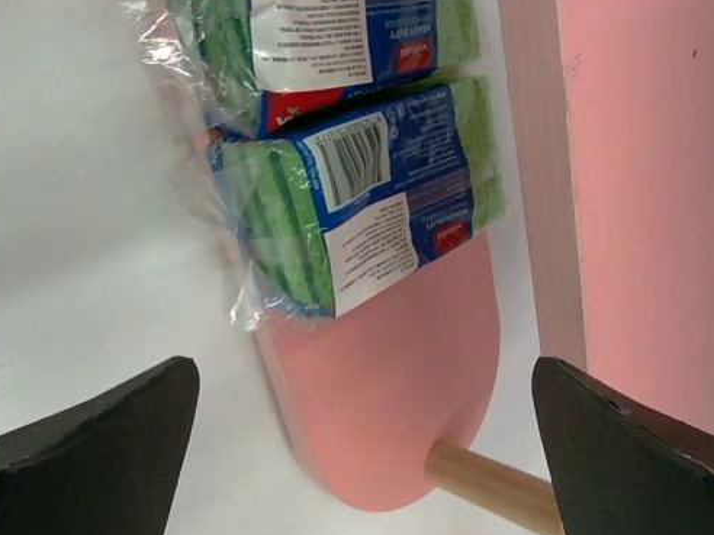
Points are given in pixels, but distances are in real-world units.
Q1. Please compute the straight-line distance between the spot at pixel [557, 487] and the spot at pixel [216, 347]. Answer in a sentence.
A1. Taking depth into account, the spot at pixel [557, 487] and the spot at pixel [216, 347] are 20.2 cm apart.

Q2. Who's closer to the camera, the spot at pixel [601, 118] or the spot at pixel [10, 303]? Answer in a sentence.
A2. The nearer to the camera, of the spot at pixel [601, 118] and the spot at pixel [10, 303], is the spot at pixel [601, 118].

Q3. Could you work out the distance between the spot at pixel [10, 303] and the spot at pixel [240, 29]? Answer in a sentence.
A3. The estimated distance from the spot at pixel [240, 29] to the spot at pixel [10, 303] is 14.1 cm.

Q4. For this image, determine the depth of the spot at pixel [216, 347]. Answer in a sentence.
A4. Looking through the camera, the spot at pixel [216, 347] is about 29.0 cm away.

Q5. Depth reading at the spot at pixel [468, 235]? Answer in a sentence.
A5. The spot at pixel [468, 235] lies at roughly 26.8 cm from the camera.

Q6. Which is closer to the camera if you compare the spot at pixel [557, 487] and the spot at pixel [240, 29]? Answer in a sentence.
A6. Of the spot at pixel [557, 487] and the spot at pixel [240, 29], nearest the camera position is the spot at pixel [557, 487].

